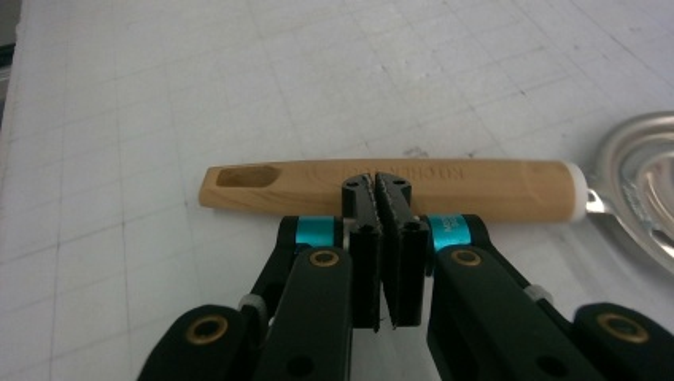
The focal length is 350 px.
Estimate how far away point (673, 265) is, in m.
0.107
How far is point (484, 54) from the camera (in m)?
0.156
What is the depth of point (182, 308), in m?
0.110
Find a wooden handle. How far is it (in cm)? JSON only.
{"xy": [514, 191], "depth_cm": 10.5}
